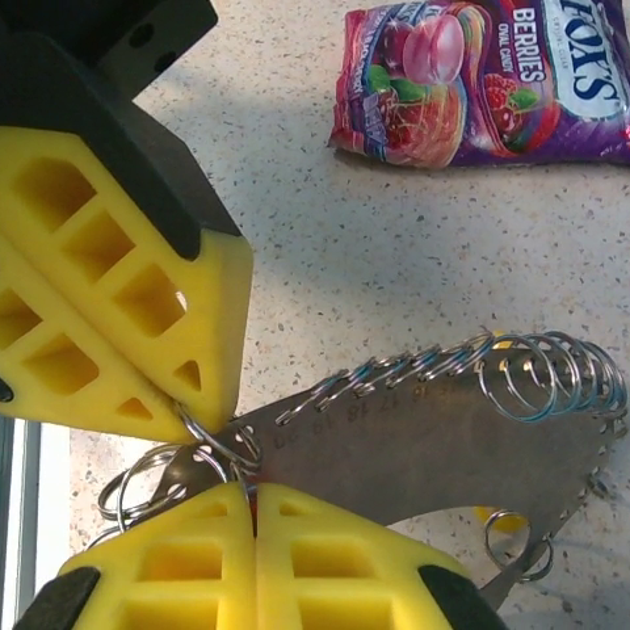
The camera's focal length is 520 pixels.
Direction to move the gripper sideways, toward the flat silver plate at column 445, row 448: right.
Looking at the image, the purple candy bag at column 498, row 79 is positioned relative to the flat silver plate at column 445, row 448 in this vertical direction: up.
The purple candy bag at column 498, row 79 is, relative to the gripper in this image, on the right.
the flat silver plate at column 445, row 448 is the destination; in depth from the camera, the purple candy bag at column 498, row 79 goes closer
